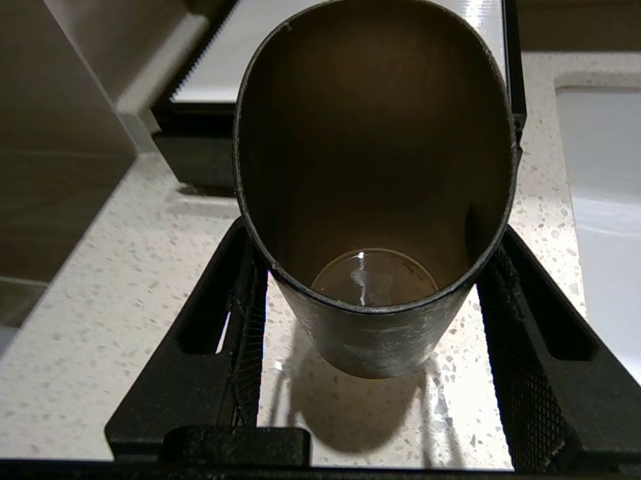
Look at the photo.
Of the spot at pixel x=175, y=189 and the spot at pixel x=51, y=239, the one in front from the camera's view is the spot at pixel x=175, y=189.
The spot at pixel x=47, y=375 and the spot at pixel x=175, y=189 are 14 cm apart.
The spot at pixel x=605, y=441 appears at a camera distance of 7 cm.
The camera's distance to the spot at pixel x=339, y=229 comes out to 17 cm.
